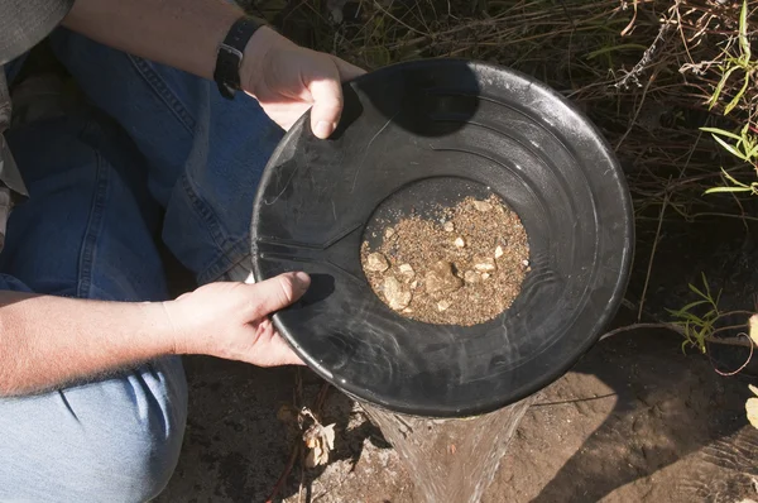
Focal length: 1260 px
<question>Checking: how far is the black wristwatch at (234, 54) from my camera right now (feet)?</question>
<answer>3.7 feet</answer>
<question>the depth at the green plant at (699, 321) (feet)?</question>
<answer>3.7 feet</answer>
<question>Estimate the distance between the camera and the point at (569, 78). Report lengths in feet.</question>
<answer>4.1 feet</answer>
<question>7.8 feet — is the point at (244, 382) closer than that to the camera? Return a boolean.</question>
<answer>True</answer>
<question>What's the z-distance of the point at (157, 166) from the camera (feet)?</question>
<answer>4.2 feet</answer>
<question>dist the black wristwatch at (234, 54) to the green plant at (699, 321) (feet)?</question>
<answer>1.6 feet</answer>
